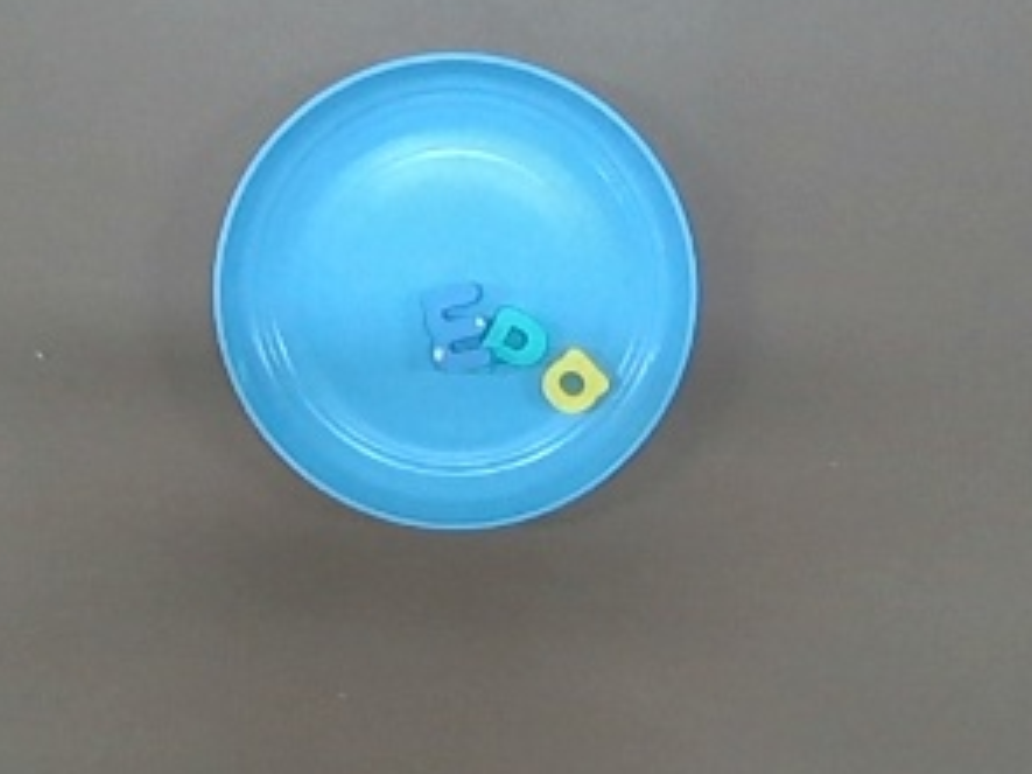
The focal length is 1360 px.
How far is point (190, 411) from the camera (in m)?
0.588
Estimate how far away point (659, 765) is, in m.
0.619
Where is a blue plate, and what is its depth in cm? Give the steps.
Pixel: (432, 180)
Endpoints: (215, 290), (694, 290)
Size in pixels = 694 - 215 = 479 px
Physical size ≈ 19.6 cm
Depth = focal length · physical size / size in pixels = 1360 · 19.6 / 479 = 55.6 cm
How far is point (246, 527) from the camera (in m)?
0.598
